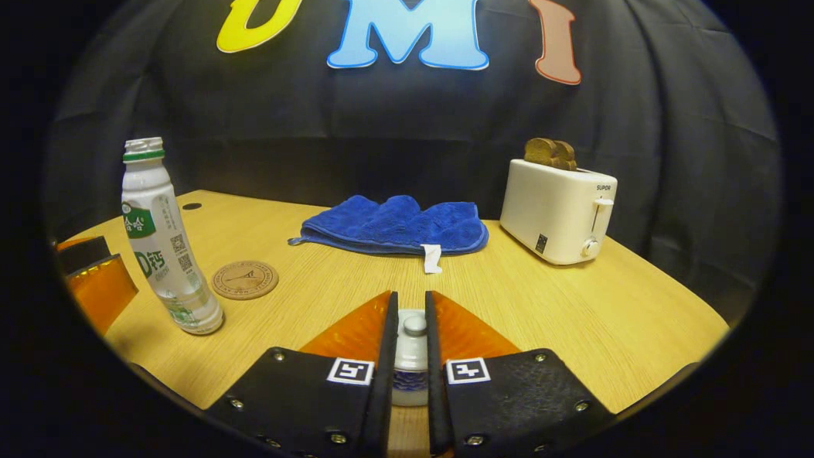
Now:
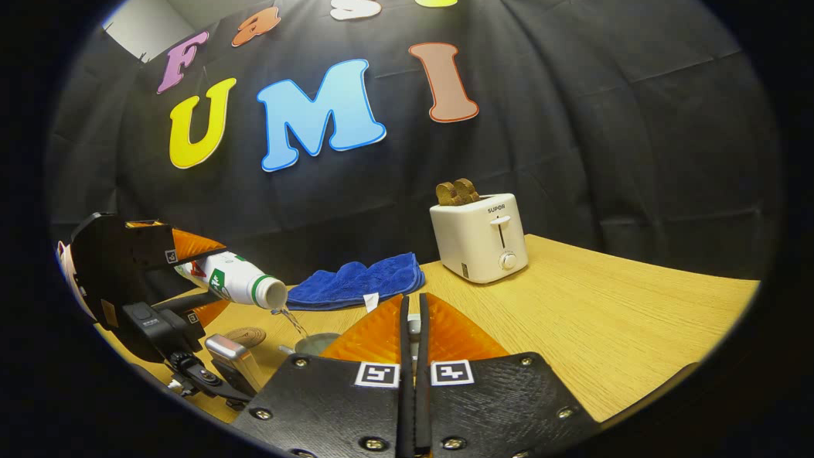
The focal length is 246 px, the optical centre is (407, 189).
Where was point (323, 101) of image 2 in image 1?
[422, 13]
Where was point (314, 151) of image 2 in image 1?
[397, 58]
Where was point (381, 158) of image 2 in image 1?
[472, 89]
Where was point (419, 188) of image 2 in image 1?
[500, 135]
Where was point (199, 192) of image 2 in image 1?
[240, 80]
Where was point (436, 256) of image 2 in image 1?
[493, 215]
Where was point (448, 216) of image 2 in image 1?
[548, 177]
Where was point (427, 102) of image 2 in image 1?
[535, 52]
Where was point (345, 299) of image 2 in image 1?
[397, 245]
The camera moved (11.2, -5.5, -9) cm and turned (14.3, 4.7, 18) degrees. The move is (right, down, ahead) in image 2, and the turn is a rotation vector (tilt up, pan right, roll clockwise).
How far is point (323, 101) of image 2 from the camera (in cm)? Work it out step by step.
Same point in image 1: (422, 13)
Lens distortion: too large to triangulate
Depth by eye ≈ 66.9 cm
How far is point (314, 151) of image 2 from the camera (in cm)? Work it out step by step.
Same point in image 1: (397, 58)
Lens distortion: too large to triangulate
Depth by eye ≈ 64.8 cm
